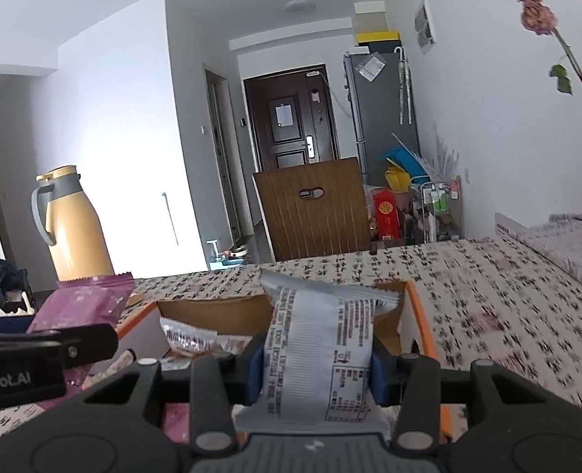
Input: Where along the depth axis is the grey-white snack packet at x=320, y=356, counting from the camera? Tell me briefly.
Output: I'd say 0.11 meters.
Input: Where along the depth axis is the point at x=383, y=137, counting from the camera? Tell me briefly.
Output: It's roughly 2.93 meters from the lens.
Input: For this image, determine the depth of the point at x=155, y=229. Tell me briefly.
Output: The point at x=155, y=229 sits about 2.90 meters away.
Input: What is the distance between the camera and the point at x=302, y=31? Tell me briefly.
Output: 4.01 meters, roughly.
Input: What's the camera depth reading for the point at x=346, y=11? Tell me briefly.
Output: 3.61 meters.
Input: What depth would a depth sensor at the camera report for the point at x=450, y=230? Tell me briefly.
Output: 1.98 meters from the camera.
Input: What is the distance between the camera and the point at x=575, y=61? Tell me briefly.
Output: It's about 0.42 meters away.
